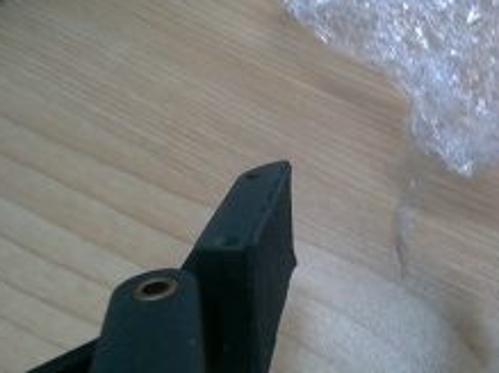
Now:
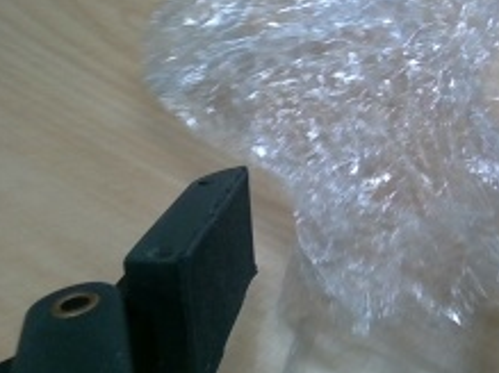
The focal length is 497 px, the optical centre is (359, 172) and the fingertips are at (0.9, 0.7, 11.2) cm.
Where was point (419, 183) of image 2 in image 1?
out of view
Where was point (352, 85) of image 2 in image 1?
[449, 4]
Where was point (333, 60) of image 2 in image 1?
out of view
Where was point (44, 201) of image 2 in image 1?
[205, 96]
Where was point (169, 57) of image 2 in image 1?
out of view
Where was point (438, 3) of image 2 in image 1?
out of view
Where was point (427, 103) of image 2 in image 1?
out of view
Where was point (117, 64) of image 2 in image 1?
[248, 1]
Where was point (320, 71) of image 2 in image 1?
out of view
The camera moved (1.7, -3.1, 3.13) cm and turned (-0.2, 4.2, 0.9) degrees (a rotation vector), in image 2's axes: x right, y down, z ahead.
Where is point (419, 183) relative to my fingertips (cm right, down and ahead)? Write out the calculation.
In image 1: out of view, so can't triangulate
Depth ≈ 11.5 cm
Right of the camera = (x − centre x) × depth / focal length = (419 − 359) × 11.5 / 497 = 1.4 cm
Down from the camera = (y − centre y) × depth / focal length = (183 − 172) × 11.5 / 497 = 0.3 cm
From the fingertips = (right, down, depth) − fingertips = (1.4, 0.3, 11.5) − (0.9, 0.7, 11.2) = (0.5, -0.4, 0.3) cm
Would closing now pinch that exact spot? yes
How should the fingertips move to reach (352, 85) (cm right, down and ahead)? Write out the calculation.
In image 1: (449, 4)
Lens distortion: small
Without the rotation = (449, 4) rotated by (0.2, -4.2, -0.9) degrees = (409, 3)
Disparity in y = 3 − 85 = -82 px
Pixels from centre = 3 − 172 = -169 px
Depth = (focal length × move down − pixels from centre × move ahead) / disparity = (497 × (-3.1) − (-169) × 3.13) / (-82) = (-1540.7 − (-528.97)) / (-82) = -1011.73 / (-82) = 12.3 cm
Right of the camera = (x − centre x) × depth / focal length = (352 − 359) × 12.3 / 497 = -0.2 cm
Down from the camera = (y − centre y) × depth / focal length = (85 − 172) × 12.3 / 497 = -2.2 cm
From the fingertips = (right, down, depth) − fingertips = (-0.2, -2.2, 12.3) − (0.9, 0.7, 11.2) = (-1.1, -2.9, 1.1) cm
Would closing now pinch that exact spot? no
